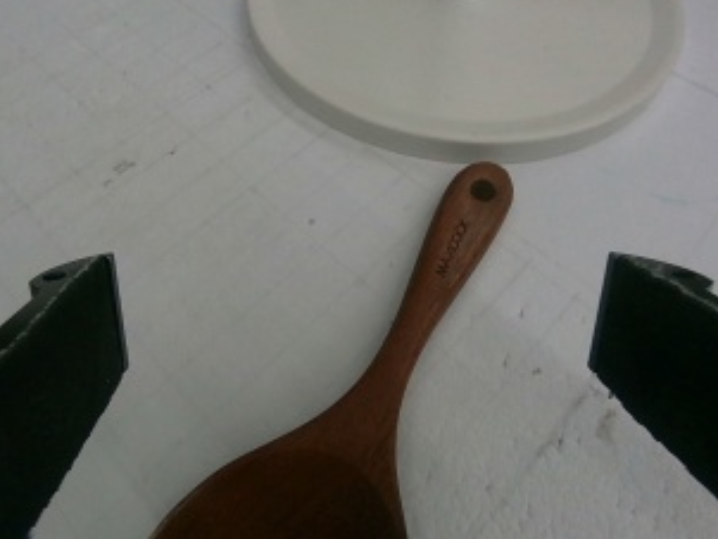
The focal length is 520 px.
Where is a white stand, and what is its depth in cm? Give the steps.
Pixel: (500, 74)
Opposite edges: (267, 65), (671, 65)
Size in the image = 671 - 267 = 404 px
Real size ≈ 17.6 cm
Distance from the camera = focal length * real size / size in the image = 520 * 17.6 / 404 = 22.7 cm
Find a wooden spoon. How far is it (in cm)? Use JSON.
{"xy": [310, 485], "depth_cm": 13.9}
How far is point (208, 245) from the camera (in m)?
0.192
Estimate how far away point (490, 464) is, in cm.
15.3
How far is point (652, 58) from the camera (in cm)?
22.4
